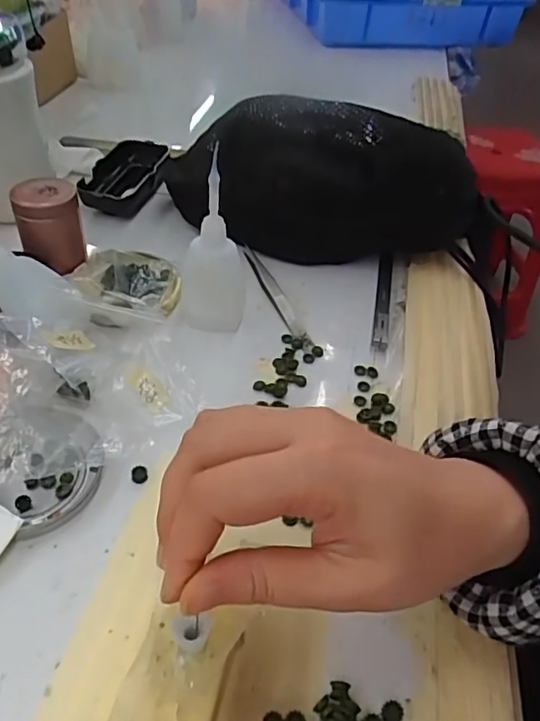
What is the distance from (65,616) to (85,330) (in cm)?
17.5

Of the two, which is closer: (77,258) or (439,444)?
(439,444)

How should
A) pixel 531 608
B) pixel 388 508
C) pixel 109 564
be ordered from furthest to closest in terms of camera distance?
pixel 109 564 → pixel 531 608 → pixel 388 508

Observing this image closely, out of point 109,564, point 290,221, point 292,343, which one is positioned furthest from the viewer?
point 290,221

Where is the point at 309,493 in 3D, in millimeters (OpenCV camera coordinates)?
(13, 43, 184)

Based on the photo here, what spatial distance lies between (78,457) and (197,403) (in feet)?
0.24

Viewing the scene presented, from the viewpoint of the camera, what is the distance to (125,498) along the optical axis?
29.9 cm

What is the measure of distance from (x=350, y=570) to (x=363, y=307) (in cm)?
26.4

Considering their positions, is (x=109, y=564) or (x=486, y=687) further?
(x=109, y=564)

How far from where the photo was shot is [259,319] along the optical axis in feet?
1.38

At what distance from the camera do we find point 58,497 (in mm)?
298

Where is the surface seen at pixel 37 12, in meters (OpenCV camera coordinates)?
(-0.259, -0.387, 0.629)

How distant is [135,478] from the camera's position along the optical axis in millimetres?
307

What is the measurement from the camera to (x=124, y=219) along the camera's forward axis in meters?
0.50

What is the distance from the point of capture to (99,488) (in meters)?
0.30

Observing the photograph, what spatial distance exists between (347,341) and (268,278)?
82 mm

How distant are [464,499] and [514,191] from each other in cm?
136.1

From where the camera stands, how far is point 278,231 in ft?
1.49

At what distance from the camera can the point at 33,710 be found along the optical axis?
0.23 m

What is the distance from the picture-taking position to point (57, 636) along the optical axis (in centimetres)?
25.0

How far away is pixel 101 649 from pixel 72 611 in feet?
0.08

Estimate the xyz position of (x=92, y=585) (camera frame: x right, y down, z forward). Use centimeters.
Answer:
(-8.4, 10.7, 26.8)

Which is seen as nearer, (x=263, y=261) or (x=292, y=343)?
(x=292, y=343)
